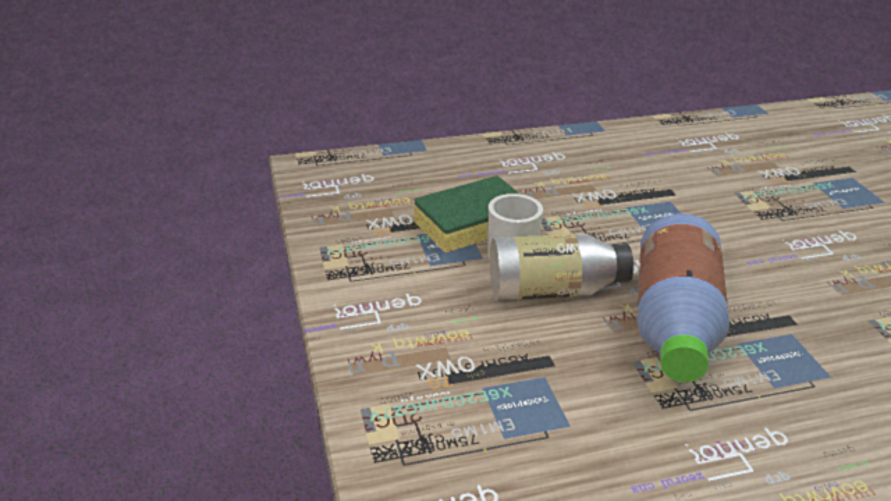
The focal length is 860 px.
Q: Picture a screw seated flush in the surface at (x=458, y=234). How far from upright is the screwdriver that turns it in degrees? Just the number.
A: 88
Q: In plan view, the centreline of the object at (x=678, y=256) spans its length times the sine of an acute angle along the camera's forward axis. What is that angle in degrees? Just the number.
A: 78
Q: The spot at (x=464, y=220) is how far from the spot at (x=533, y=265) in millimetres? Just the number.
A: 98
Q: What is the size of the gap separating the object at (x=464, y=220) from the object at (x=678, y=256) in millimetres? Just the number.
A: 104
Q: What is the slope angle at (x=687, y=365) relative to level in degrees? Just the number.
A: 90
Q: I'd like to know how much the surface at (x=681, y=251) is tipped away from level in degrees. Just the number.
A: 10
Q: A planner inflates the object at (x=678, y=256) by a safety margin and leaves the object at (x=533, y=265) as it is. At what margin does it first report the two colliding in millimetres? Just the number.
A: 4
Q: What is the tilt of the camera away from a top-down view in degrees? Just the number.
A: 56
